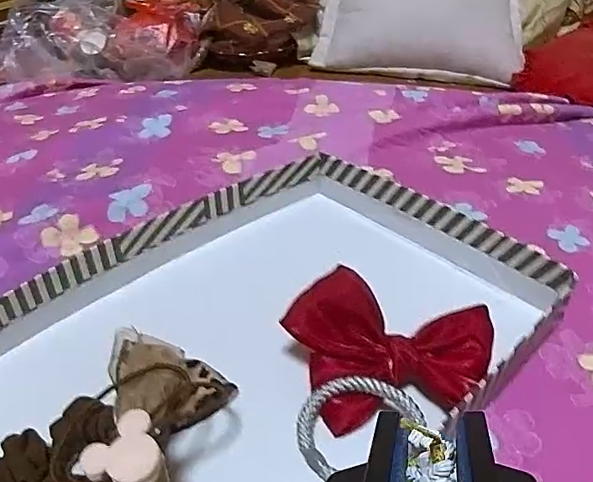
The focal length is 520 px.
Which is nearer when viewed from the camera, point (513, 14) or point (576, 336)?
point (576, 336)

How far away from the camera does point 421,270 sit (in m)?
0.345

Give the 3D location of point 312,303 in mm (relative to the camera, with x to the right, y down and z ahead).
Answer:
(8, 32, 265)

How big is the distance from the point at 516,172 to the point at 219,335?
1.159ft

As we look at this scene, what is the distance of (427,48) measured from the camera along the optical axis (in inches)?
35.52

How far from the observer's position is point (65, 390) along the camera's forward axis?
263 mm

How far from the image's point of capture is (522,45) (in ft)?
3.139

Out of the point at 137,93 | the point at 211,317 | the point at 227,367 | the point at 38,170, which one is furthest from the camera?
the point at 137,93

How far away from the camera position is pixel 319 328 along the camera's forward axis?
10.27 inches

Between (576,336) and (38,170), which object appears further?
(38,170)

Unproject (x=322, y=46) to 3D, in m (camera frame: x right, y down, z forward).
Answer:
(0.035, -0.368, 0.936)

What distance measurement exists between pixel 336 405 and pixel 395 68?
31.52 inches

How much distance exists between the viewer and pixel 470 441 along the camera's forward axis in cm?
9.6

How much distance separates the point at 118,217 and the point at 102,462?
24.7cm

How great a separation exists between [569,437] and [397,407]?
0.094 meters

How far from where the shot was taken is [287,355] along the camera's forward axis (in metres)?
0.282

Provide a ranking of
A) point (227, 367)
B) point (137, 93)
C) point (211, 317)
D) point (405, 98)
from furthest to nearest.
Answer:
point (137, 93), point (405, 98), point (211, 317), point (227, 367)

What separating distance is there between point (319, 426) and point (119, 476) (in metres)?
0.104

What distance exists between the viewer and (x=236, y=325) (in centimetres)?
30.4

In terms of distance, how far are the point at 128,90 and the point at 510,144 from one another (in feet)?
1.810

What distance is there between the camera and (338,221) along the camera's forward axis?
39.9 cm

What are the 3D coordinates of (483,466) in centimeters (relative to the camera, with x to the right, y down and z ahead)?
(3.4, 4.3, 8.6)

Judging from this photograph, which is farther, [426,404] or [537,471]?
[426,404]
